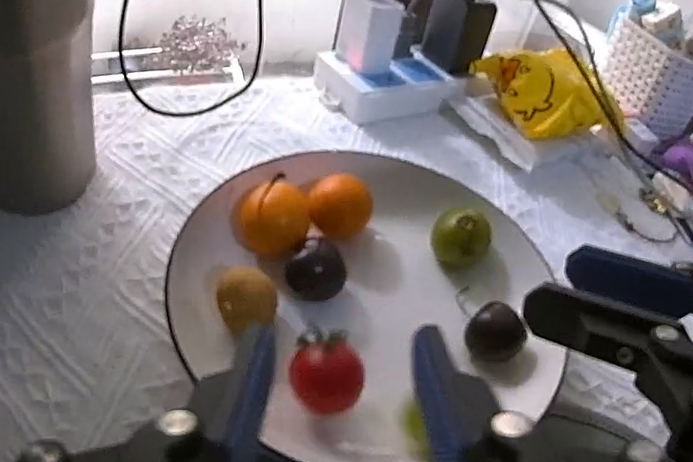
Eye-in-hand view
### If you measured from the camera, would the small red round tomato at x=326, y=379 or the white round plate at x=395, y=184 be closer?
the small red round tomato

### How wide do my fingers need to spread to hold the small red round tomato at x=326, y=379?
2.6 centimeters

